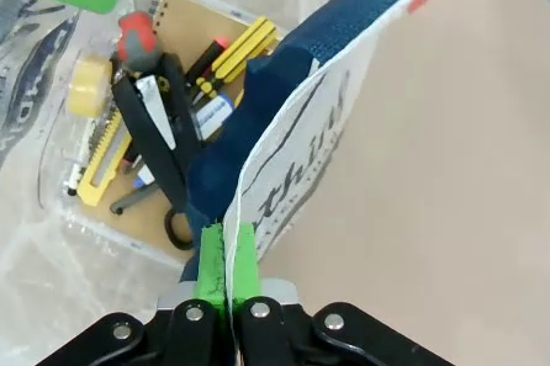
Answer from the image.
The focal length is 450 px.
Prompt: Let me know the length of the yellowish roll.
[A] 0.009 metres
[B] 0.026 metres
[C] 0.015 metres
[D] 0.044 metres
Response: D

